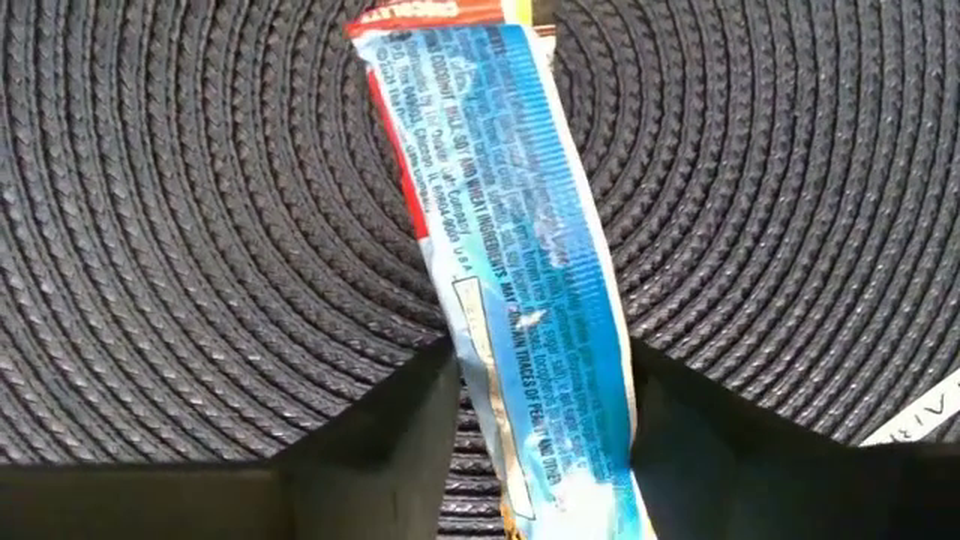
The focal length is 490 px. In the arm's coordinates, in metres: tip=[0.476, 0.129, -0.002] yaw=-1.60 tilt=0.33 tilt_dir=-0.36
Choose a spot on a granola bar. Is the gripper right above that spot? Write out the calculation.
Granola bar: pixel (516, 285)
Going straight down, the gripper lands at: (534, 354)
Offset right in the image ~ -0.007 m
Offset up in the image ~ 0.017 m
Image right, in the arm's axes = (cos(yaw), sin(yaw)) = (cos(-1.60), sin(-1.60)) = (-0.029, -1.000)
Image up, in the arm's axes = (-sin(yaw), cos(yaw)) = (1.000, -0.029)
Move = offset right * image right + offset up * image up = -0.007 * (-0.029, -1.000) + 0.017 * (1.000, -0.029) = (0.017, 0.007) m
Target = tip + move = (0.476, 0.129) + (0.017, 0.007) = (0.493, 0.136) m
Length of the move = sqrt(0.017**2 + 0.007**2) = 0.018 m
Lined up (within 0.02 m)? 0.018 < 0.02, so yes
